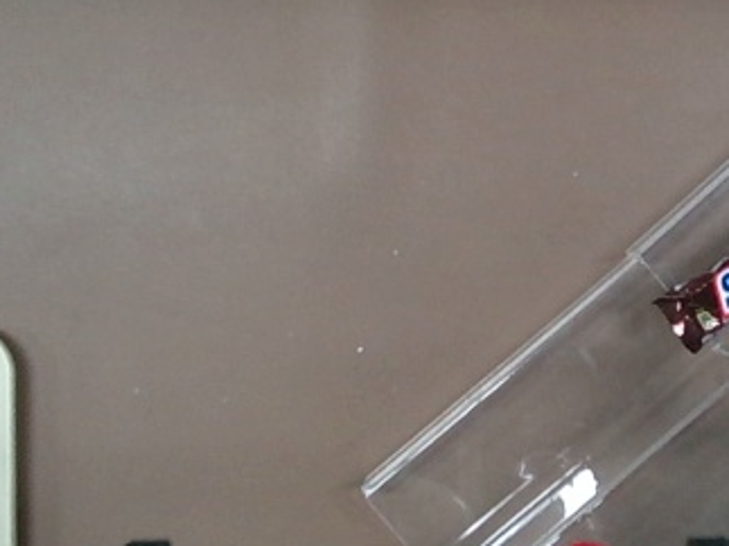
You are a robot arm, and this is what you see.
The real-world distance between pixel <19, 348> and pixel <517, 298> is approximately 32.9cm.
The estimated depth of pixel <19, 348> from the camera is 63.0cm.
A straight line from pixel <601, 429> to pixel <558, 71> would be 24.3cm long.
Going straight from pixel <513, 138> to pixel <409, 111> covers 7.2cm.
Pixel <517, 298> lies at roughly 59.5cm from the camera.
